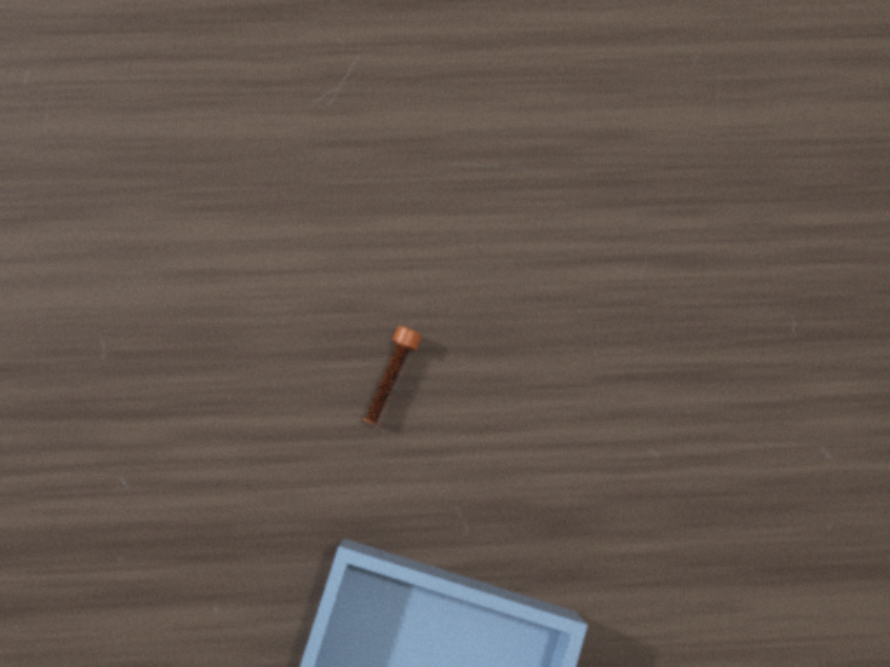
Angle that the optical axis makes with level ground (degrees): 83
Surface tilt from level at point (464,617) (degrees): 0
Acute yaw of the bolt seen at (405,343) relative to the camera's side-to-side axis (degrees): 67
